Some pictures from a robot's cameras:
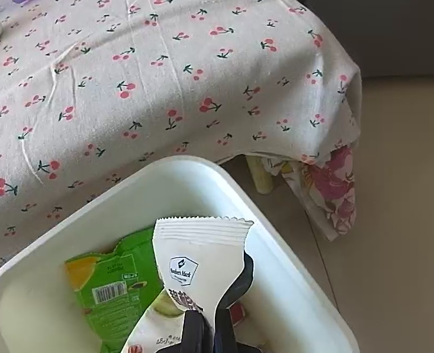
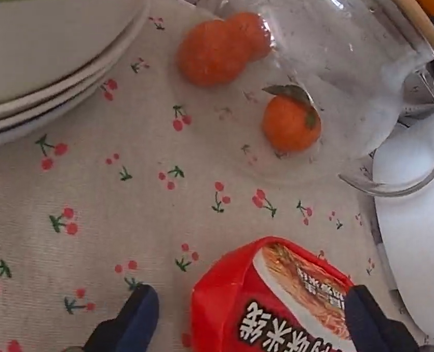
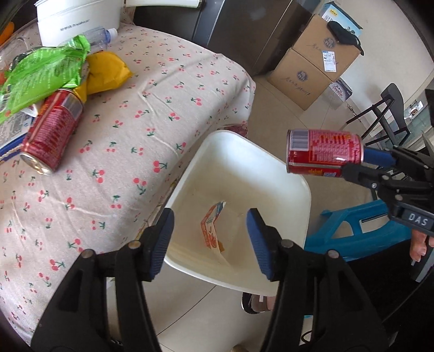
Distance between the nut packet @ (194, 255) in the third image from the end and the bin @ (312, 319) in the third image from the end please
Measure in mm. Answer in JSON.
{"estimate_mm": 128}
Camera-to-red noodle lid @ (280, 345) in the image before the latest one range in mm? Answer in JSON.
{"estimate_mm": 114}
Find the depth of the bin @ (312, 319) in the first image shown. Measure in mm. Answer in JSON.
{"estimate_mm": 205}
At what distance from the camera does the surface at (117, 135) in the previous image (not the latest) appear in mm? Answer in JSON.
{"estimate_mm": 141}
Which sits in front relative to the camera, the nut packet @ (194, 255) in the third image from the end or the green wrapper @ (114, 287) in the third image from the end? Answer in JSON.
{"estimate": "nut packet"}
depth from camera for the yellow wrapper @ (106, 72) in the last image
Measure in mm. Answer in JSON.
{"estimate_mm": 165}
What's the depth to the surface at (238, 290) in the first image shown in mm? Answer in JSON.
{"estimate_mm": 112}
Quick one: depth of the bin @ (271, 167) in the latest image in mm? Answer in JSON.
{"estimate_mm": 293}
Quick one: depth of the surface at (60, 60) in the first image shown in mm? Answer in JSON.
{"estimate_mm": 240}
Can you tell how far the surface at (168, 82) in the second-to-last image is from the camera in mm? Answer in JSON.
{"estimate_mm": 173}
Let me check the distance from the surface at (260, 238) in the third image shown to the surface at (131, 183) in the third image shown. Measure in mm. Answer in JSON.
{"estimate_mm": 122}
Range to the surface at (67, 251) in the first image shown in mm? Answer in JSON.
{"estimate_mm": 241}
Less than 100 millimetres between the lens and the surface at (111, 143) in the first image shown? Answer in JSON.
{"estimate": false}
